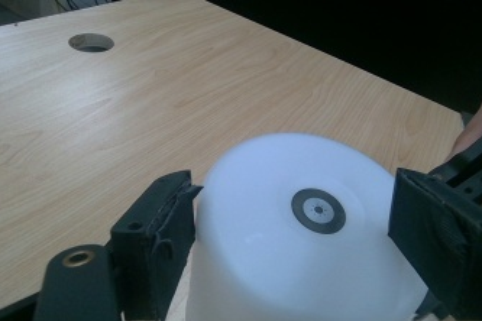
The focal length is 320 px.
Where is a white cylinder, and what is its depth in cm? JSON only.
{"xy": [307, 281], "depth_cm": 8.3}
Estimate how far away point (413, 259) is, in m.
0.09
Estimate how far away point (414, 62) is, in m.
0.56
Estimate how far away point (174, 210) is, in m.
0.08
